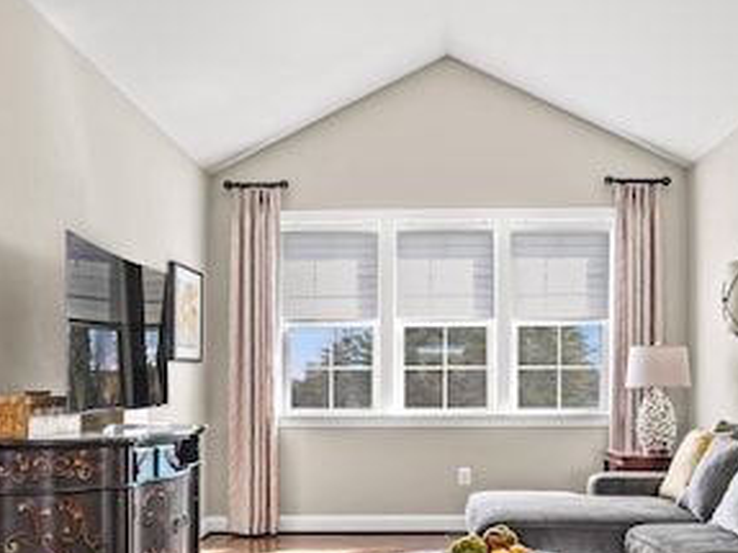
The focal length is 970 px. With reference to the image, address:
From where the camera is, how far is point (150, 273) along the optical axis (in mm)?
4673

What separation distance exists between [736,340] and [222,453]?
3.52 metres

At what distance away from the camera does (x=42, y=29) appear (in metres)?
4.24

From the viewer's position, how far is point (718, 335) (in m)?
6.16

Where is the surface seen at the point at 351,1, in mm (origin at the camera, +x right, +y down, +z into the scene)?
(-97, -1482, 5310)

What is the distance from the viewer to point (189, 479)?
4.42m

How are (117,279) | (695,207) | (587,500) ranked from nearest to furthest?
1. (117,279)
2. (587,500)
3. (695,207)

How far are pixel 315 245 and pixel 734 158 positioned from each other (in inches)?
113

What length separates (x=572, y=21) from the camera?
5428mm

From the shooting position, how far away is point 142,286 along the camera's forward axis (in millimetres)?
4495

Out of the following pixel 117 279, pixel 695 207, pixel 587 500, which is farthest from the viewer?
pixel 695 207

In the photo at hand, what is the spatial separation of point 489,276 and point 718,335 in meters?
1.63

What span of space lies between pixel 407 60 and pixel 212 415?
9.28 ft

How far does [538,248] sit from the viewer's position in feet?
22.8

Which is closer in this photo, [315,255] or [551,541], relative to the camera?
[551,541]

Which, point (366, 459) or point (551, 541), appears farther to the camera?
point (366, 459)

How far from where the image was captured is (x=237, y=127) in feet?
21.1

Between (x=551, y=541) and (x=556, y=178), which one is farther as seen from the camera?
(x=556, y=178)

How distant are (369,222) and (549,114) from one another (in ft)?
4.87

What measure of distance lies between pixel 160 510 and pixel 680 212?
14.5ft

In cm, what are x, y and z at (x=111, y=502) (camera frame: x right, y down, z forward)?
(-96, 85, 361)

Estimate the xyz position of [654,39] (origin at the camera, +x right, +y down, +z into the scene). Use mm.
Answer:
(1506, -1244, 5189)

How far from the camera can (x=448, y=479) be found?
679cm
